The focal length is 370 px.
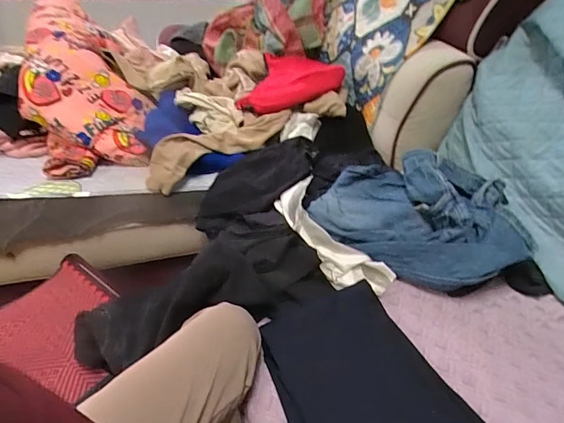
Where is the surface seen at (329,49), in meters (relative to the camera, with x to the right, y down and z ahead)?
(0.164, -0.560, 1.289)

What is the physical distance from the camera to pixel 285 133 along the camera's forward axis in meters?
1.01

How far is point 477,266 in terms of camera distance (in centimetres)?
61.9

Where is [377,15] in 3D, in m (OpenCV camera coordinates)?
(0.261, -0.536, 1.022)

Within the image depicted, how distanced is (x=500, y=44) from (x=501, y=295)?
1.843 ft

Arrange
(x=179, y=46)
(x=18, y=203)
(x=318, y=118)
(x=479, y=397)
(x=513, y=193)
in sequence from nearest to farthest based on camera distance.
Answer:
(x=479, y=397)
(x=513, y=193)
(x=18, y=203)
(x=318, y=118)
(x=179, y=46)

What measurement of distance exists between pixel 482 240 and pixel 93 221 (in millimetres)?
811

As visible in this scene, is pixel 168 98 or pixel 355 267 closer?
pixel 355 267

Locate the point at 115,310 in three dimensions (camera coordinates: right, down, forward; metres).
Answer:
(-0.296, 0.176, 0.662)

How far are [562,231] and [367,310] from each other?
15.60 inches

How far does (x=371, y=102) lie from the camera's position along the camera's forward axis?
3.359 ft

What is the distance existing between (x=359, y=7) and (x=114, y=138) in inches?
30.30

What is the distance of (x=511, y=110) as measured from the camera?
764 millimetres

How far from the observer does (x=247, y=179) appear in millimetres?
875

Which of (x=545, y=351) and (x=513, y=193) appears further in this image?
(x=513, y=193)

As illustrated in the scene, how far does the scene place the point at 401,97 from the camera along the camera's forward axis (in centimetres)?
92.9

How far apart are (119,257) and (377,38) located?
34.40 inches

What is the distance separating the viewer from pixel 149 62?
131.5 cm

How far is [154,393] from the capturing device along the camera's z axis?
49.9 centimetres

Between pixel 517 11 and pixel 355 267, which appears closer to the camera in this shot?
pixel 355 267

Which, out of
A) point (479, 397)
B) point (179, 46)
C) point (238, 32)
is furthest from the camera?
point (179, 46)

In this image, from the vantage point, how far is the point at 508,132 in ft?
2.46

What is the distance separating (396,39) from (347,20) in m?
0.24
